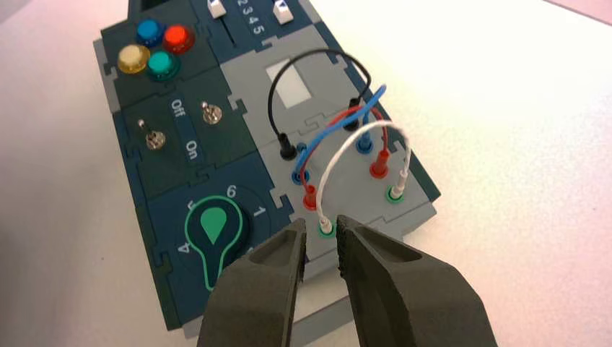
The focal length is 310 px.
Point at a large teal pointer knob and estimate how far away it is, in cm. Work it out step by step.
Pixel: (215, 234)
Edge pixels: (195, 249), (243, 229)
Size in the image = sqrt((243 - 195)^2 + (249 - 229)^2) = 52 px
Physical size ≈ 3.5 cm
Depth = focal length * physical size / size in the image = 310 * 3.5 / 52 = 20.9 cm
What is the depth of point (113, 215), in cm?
33.7
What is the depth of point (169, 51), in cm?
29.8
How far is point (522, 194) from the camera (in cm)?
30.6
